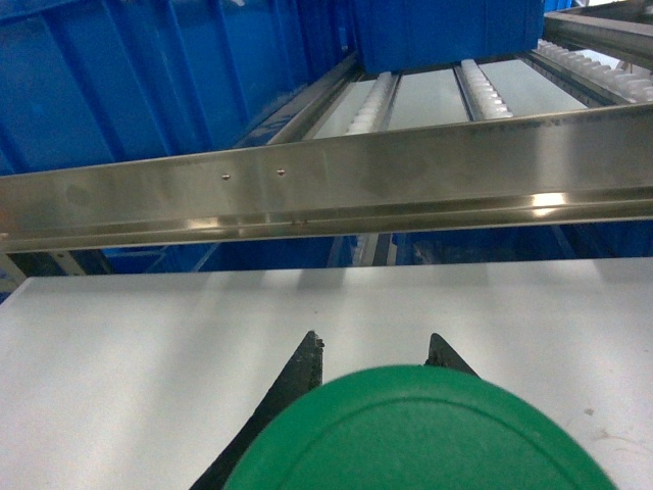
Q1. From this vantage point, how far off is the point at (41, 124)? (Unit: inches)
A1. 16 in

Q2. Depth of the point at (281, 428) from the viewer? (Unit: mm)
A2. 67 mm

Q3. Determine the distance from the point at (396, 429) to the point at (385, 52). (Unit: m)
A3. 0.81 m

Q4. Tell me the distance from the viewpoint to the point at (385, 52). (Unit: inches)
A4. 30 in

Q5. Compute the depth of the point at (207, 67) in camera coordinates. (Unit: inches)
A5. 17 in

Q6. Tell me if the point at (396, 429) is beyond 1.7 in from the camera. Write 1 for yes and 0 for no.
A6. 1

